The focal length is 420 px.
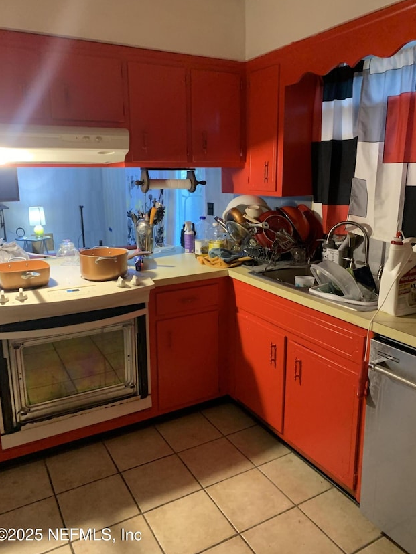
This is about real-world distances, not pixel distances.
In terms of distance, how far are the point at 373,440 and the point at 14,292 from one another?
1.70m

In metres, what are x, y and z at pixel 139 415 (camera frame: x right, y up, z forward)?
(-0.38, -0.77, 2.37)

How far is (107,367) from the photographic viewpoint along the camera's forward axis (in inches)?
88.0

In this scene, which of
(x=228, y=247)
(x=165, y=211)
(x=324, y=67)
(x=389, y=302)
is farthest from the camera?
(x=165, y=211)

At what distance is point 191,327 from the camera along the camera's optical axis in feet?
7.96

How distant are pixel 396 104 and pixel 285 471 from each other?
182 cm

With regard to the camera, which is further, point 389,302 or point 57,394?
point 57,394

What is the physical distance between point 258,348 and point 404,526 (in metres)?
1.01

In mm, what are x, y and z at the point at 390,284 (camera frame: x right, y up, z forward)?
(698, -29, 1617)

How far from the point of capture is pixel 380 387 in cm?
159

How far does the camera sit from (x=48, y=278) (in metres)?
2.11

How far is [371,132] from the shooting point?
211 cm

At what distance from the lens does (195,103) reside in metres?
2.53

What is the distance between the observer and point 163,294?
2292 millimetres

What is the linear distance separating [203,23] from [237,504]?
2.56 metres

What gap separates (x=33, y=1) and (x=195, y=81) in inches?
35.9

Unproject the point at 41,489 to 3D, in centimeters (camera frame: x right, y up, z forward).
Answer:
(-77, -98, 196)

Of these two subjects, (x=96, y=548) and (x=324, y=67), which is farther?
(x=324, y=67)

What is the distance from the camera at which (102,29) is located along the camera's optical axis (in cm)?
219

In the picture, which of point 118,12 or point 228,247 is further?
point 228,247

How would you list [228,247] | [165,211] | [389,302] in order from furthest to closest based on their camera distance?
[165,211]
[228,247]
[389,302]

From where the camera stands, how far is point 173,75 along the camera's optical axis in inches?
95.3

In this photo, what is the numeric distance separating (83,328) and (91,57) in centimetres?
140
